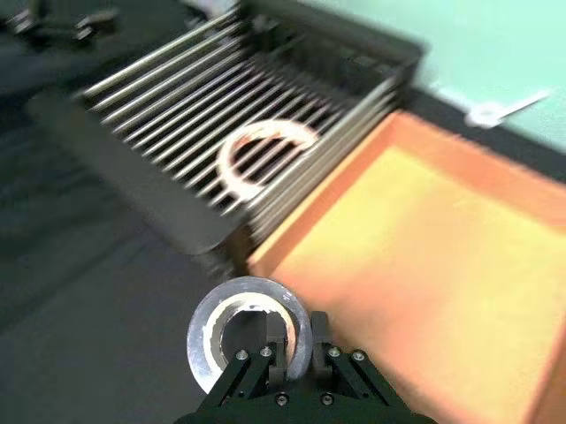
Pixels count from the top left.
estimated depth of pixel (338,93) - 37.2 cm.
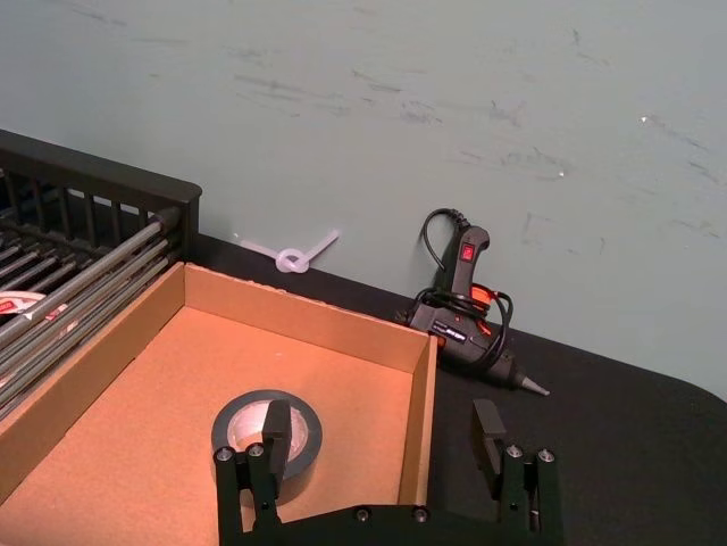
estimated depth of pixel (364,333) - 33.0 cm.
